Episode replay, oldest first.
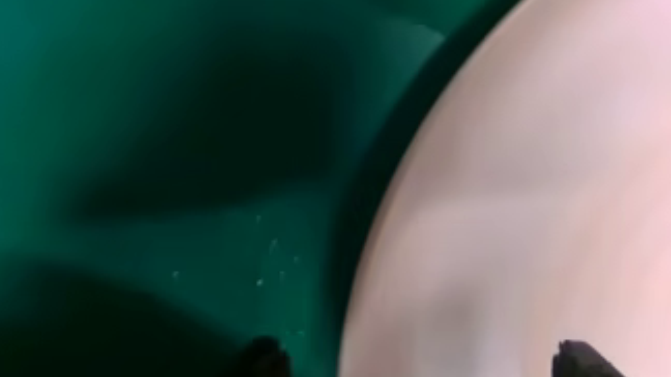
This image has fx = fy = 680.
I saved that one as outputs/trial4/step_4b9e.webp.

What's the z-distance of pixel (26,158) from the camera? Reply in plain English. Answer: Pixel (26,158) appears at a camera distance of 0.127 m.
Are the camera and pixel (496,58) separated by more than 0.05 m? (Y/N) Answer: Y
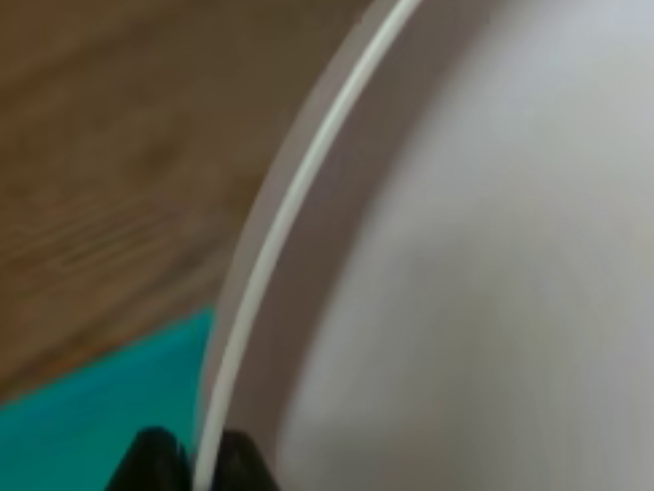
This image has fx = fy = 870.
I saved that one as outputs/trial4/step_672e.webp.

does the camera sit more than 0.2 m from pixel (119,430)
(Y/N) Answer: Y
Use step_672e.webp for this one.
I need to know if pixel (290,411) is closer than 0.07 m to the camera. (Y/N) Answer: N
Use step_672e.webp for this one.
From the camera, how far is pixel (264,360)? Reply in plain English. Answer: The depth of pixel (264,360) is 0.099 m.
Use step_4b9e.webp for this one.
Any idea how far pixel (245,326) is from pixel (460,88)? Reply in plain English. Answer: The distance separating pixel (245,326) and pixel (460,88) is roughly 0.061 m.
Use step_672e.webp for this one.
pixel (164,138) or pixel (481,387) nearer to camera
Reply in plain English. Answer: In the comparison between pixel (164,138) and pixel (481,387), the closer to the camera is pixel (481,387).
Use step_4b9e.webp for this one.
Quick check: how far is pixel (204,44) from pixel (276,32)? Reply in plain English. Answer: Between pixel (204,44) and pixel (276,32), the distance is 0.013 m.
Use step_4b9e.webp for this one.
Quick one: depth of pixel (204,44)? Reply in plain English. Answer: Measured from the camera, pixel (204,44) is 0.121 m away.
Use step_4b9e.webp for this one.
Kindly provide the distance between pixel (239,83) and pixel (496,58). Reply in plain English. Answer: The vector from pixel (239,83) to pixel (496,58) has a length of 0.046 m.
